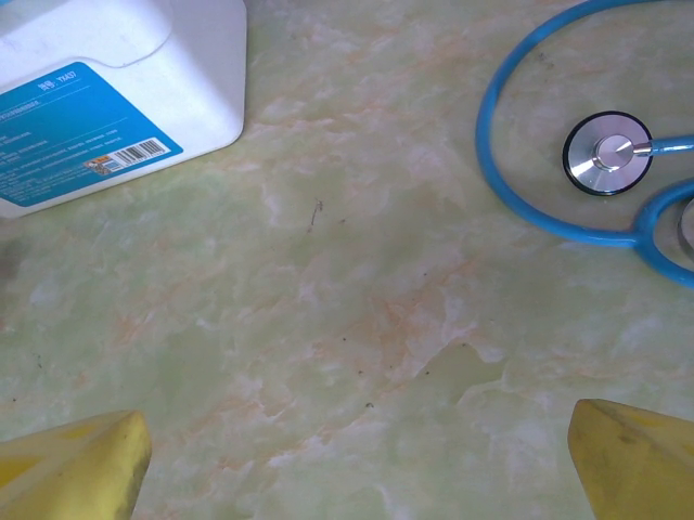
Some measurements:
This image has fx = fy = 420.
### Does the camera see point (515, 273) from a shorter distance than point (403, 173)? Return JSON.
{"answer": true}

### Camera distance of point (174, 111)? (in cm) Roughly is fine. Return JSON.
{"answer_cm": 31}

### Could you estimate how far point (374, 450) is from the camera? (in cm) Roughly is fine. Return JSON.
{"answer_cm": 23}

